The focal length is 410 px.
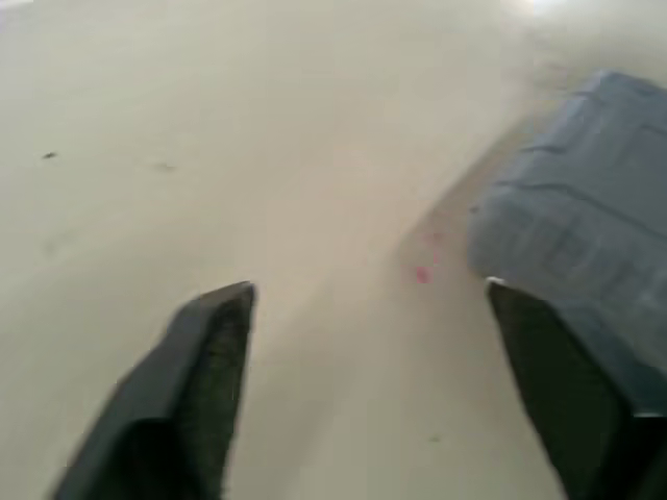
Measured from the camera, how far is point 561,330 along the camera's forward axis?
7.2cm

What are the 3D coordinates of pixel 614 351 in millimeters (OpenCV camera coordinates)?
(44, 16, 66)

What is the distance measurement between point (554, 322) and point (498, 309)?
0.03m

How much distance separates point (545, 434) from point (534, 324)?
0.02 m

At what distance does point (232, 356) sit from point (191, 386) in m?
0.02

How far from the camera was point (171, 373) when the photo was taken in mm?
62

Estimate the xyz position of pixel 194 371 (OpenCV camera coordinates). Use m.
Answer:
(-0.022, 0.018, 0.063)

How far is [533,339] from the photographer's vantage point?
0.268 feet

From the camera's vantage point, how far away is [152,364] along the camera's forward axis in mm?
64

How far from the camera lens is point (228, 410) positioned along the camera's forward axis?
0.249ft

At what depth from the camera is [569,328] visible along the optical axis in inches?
2.82

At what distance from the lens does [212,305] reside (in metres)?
0.08

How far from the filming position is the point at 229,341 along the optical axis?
78mm

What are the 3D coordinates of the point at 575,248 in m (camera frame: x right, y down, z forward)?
(0.094, -0.002, 0.162)

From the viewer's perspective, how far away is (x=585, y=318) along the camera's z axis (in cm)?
7.3

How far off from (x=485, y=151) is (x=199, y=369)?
233 millimetres
